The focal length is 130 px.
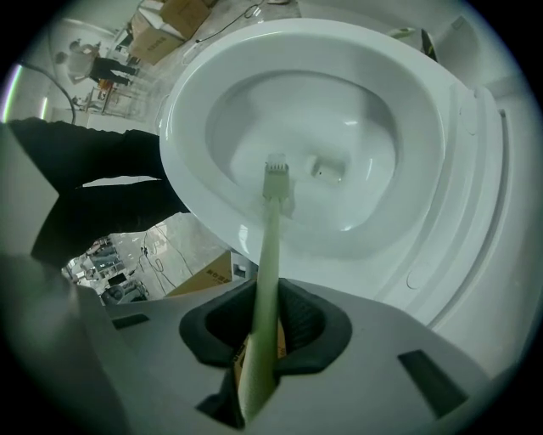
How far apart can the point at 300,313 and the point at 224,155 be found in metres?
0.310

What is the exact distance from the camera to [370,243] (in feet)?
0.403

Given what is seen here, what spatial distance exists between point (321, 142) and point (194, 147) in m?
0.275

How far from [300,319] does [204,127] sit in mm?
316

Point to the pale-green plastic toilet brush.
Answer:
(271, 230)

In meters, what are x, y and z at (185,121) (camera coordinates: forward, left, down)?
(0.167, 0.150, -0.164)

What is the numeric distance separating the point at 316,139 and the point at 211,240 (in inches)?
28.50

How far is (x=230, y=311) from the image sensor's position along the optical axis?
0.066 meters

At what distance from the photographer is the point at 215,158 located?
25.3 cm

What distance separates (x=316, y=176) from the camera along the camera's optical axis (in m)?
0.338

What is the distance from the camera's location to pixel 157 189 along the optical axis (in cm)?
32.3

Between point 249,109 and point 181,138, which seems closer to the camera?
point 181,138

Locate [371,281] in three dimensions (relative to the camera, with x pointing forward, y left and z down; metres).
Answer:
(0.106, -0.106, 0.071)

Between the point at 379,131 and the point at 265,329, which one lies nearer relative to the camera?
the point at 265,329

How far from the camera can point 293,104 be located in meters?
0.220

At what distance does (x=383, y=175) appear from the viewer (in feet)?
0.590

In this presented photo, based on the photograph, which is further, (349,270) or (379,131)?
(379,131)

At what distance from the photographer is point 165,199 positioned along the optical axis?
341mm
